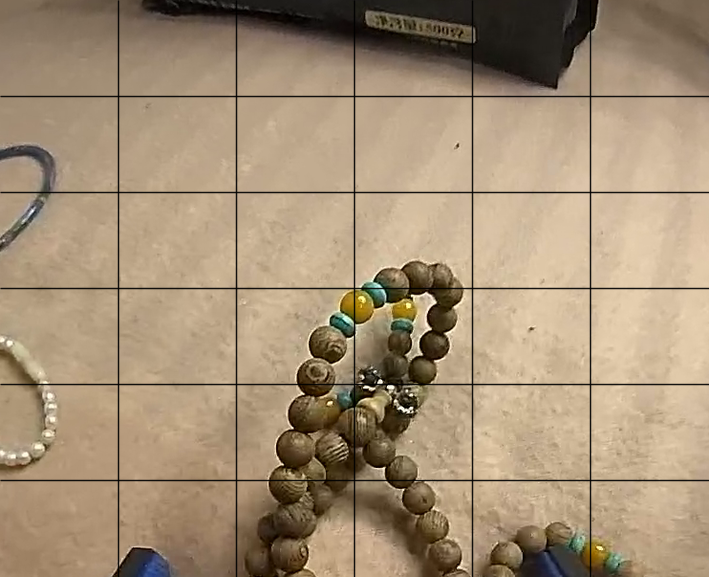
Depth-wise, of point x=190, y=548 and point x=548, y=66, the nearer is point x=190, y=548.
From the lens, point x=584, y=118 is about 20 cm away.
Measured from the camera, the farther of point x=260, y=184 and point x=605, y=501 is point x=260, y=184.
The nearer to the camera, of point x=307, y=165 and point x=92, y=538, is point x=92, y=538.
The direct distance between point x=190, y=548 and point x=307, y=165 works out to 12 cm.
